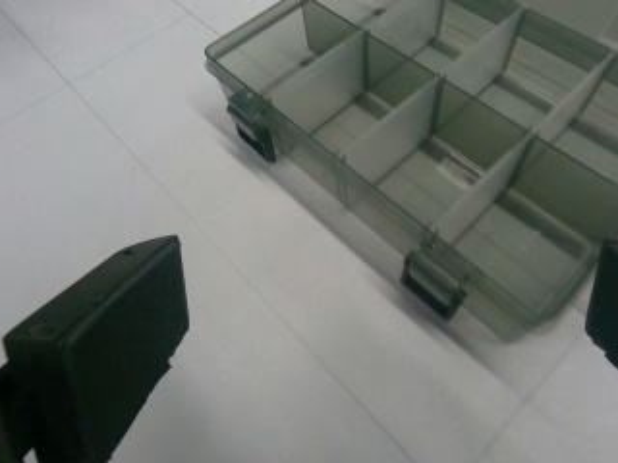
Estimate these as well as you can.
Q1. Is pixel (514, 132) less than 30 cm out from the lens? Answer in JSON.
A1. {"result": true}

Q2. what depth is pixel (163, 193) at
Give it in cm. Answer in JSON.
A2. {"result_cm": 22.7}

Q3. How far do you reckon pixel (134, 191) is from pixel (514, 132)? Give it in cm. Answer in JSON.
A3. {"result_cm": 18.9}

